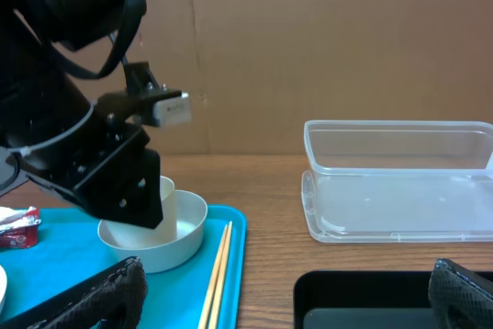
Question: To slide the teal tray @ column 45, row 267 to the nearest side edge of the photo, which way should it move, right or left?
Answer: Left

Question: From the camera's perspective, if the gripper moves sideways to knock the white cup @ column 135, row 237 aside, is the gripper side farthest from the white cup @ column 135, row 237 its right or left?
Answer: Right

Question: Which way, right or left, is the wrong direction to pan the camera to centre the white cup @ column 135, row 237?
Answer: Right

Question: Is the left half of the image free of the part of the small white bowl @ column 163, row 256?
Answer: No

